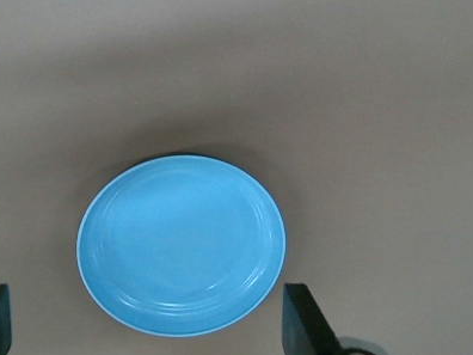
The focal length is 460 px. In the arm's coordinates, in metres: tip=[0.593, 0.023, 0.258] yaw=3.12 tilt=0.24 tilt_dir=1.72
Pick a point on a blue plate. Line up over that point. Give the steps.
Blue plate: pixel (182, 236)
Going straight down, the gripper lands at: (151, 93)
Error right in the image: about 0.024 m
Error up in the image: about -0.145 m
Image right, in the arm's axes = (cos(yaw), sin(yaw)) = (cos(3.12), sin(3.12)) = (-1.000, 0.022)
Image up, in the arm's axes = (-sin(yaw), cos(yaw)) = (-0.022, -1.000)
Move = error right * image right + error up * image up = 0.024 * (-1.000, 0.022) + (-0.145) * (-0.022, -1.000) = (-0.021, 0.146) m
Goal = tip + move = (0.593, 0.023) + (-0.021, 0.146) = (0.572, 0.169) m
Length of the move = sqrt((-0.021)^2 + 0.146^2) = 0.148 m
Already lined up (within 0.02 m)? 0.148 >= 0.02, so no
